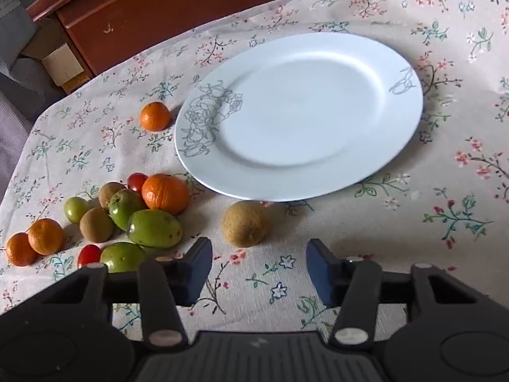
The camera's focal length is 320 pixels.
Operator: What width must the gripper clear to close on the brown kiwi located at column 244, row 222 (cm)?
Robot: 2.9
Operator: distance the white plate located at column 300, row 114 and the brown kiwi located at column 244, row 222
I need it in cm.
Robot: 10.9
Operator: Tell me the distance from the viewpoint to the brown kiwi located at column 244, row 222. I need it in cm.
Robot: 17.7
